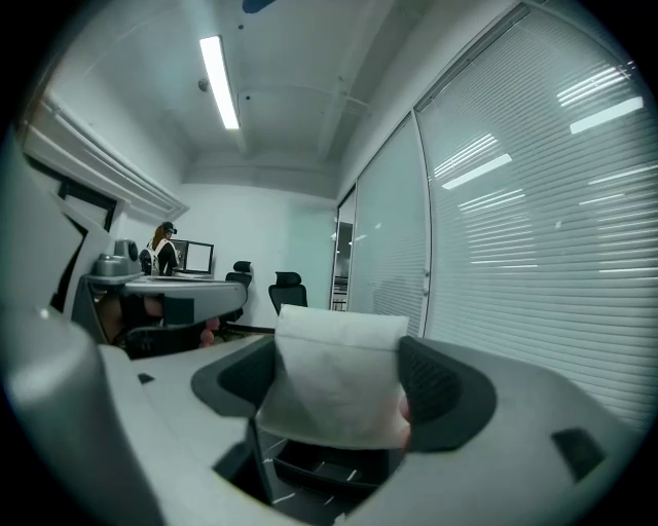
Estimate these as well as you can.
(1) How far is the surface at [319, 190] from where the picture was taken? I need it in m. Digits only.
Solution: 2.65
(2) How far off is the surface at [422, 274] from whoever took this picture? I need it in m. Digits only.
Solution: 0.74
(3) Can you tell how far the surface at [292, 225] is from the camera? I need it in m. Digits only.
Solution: 2.53
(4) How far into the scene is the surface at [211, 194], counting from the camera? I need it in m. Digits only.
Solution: 2.20
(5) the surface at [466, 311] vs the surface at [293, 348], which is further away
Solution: surface at [466, 311]
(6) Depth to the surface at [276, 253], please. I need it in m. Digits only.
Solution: 2.46
